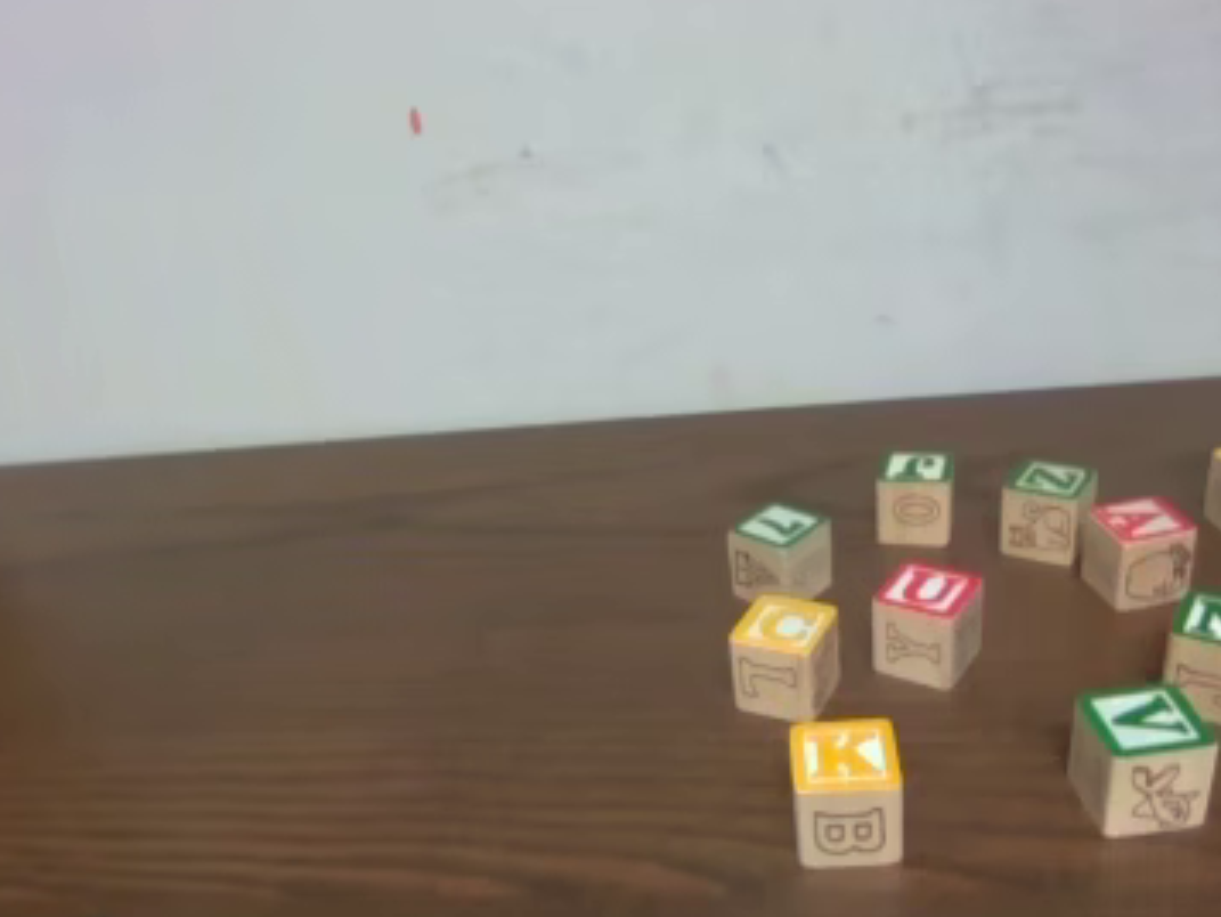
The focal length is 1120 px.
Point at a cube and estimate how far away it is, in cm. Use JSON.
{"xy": [846, 775], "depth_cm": 31.0}
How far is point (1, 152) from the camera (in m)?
0.584
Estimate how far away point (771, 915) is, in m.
0.309
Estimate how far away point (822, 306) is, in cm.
58.5
